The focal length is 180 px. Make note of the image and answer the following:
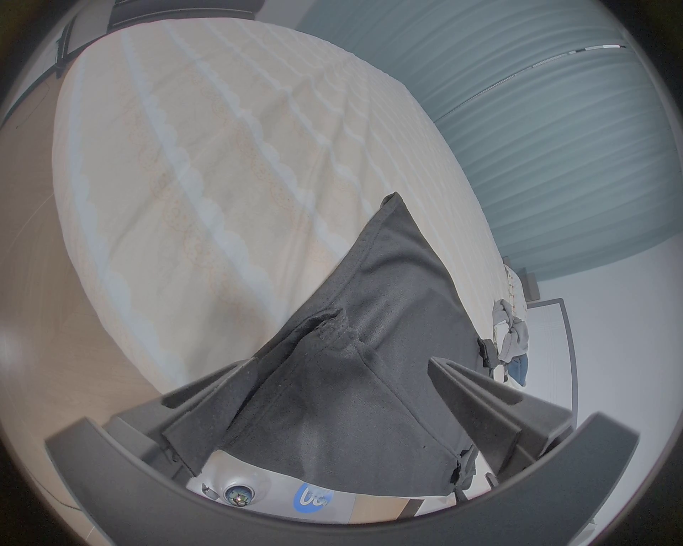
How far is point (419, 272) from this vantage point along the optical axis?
9.05 inches

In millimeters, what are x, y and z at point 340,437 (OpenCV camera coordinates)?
(1, 125, 112)

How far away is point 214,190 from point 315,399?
6.42 inches

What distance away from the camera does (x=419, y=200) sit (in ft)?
1.021

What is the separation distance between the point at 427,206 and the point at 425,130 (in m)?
0.508

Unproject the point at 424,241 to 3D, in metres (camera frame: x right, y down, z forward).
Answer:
(0.126, -0.047, 0.259)

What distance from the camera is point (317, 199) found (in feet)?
0.542

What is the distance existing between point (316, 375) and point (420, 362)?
0.135 meters

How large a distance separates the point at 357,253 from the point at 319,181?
82mm

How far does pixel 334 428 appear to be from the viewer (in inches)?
4.41

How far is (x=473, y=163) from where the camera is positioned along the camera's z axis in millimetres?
1062

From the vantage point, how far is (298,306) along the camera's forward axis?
0.132 metres

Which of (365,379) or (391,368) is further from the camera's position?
(391,368)

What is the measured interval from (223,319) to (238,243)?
0.166 ft

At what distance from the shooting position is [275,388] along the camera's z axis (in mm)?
102

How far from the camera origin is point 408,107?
0.557 meters

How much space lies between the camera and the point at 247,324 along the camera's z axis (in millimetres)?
108

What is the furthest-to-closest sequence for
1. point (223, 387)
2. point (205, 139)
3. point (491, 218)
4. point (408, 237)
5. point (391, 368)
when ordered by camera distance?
1. point (491, 218)
2. point (408, 237)
3. point (391, 368)
4. point (205, 139)
5. point (223, 387)

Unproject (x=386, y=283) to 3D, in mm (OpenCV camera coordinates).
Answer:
(46, 10, 183)

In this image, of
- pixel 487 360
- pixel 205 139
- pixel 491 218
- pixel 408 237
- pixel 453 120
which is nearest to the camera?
pixel 205 139

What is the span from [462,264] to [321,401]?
1.390ft

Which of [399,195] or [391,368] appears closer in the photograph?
[391,368]

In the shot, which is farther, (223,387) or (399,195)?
(399,195)
